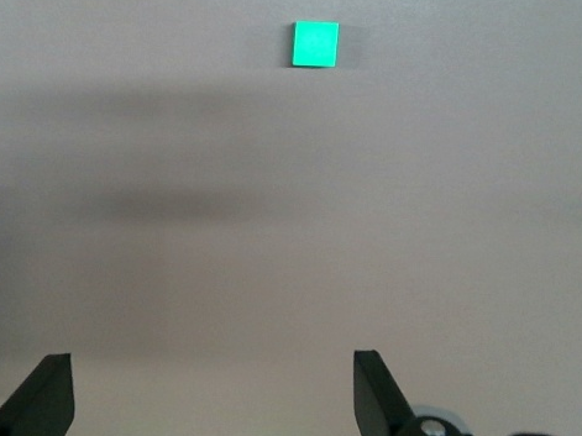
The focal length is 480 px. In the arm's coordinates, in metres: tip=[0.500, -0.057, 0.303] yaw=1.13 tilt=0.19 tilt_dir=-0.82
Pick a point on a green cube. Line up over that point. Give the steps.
Green cube: at (314, 36)
Where the gripper would land: (253, 154)
Gap right in the image ≈ 0.052 m
Gap up in the image ≈ 0.108 m
Image right, in the arm's axes = (cos(yaw), sin(yaw)) = (cos(1.13), sin(1.13)) = (0.427, 0.904)
Image up, in the arm's axes = (-sin(yaw), cos(yaw)) = (-0.904, 0.427)
Move = gap right × image right + gap up × image up = 0.052 × (0.427, 0.904) + 0.108 × (-0.904, 0.427) = (-0.075, 0.093) m
Target = tip + move = (0.500, -0.057) + (-0.075, 0.093) = (0.425, 0.036) m
Length of the move = √((-0.075)² + 0.093²) = 0.119 m
Lined up already (within 0.02 m)? 0.119 ≥ 0.02, so no
